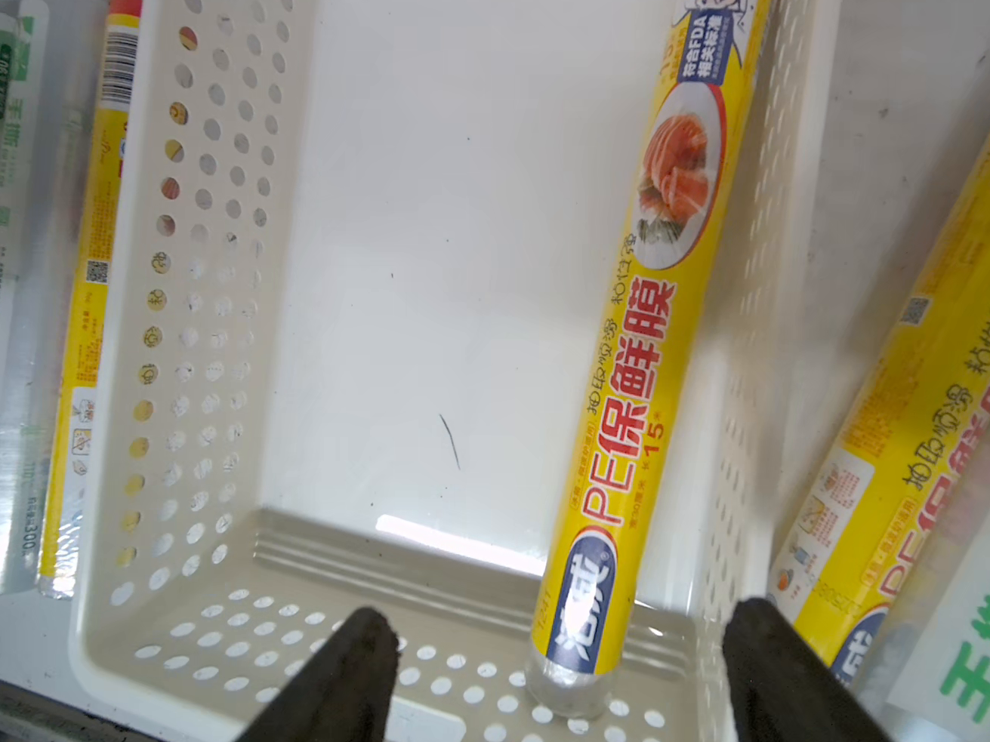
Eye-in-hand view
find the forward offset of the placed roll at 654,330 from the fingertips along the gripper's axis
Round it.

5 inches.

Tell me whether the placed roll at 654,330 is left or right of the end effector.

Right.

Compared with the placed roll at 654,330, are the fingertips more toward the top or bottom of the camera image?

Bottom.

